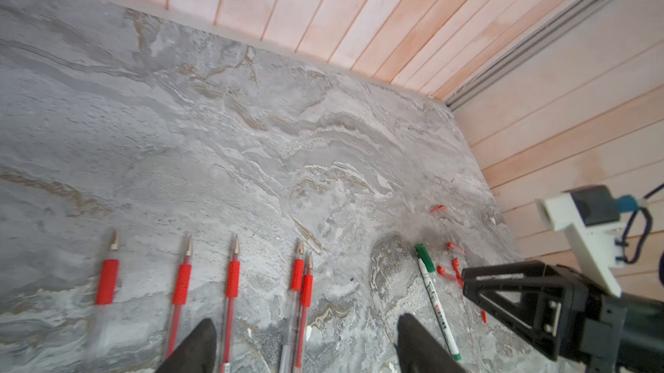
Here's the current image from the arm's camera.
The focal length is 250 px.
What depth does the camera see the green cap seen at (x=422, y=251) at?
380 mm
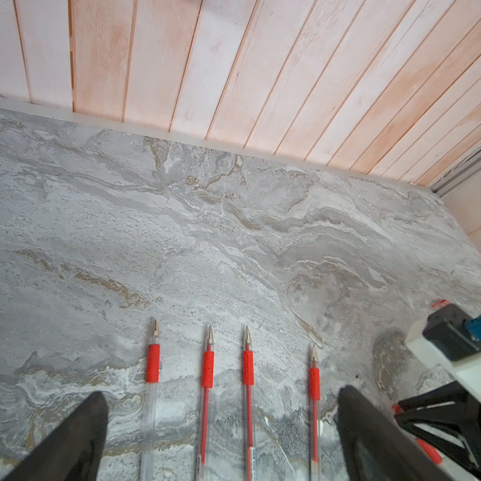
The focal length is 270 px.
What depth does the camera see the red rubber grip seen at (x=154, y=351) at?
234 mm
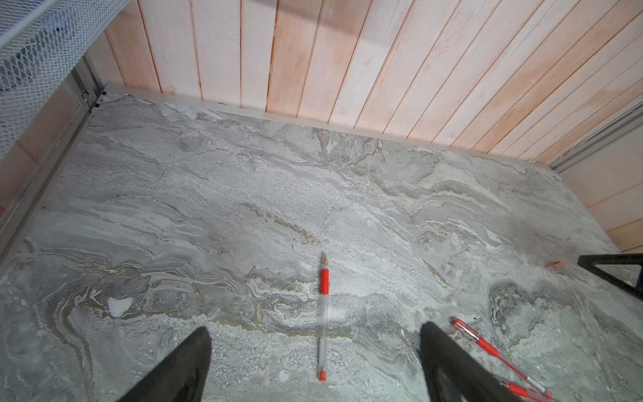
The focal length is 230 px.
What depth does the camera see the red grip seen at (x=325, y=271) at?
296 mm
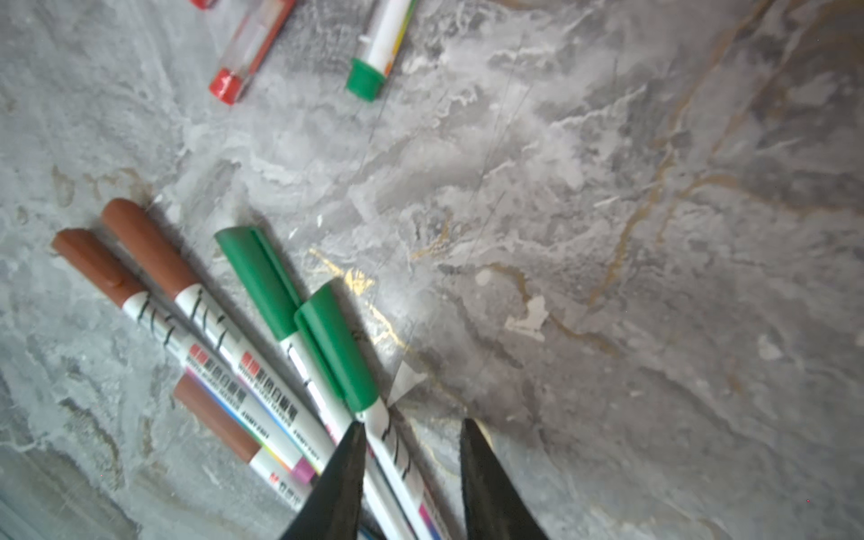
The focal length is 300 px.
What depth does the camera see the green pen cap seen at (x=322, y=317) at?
99 mm
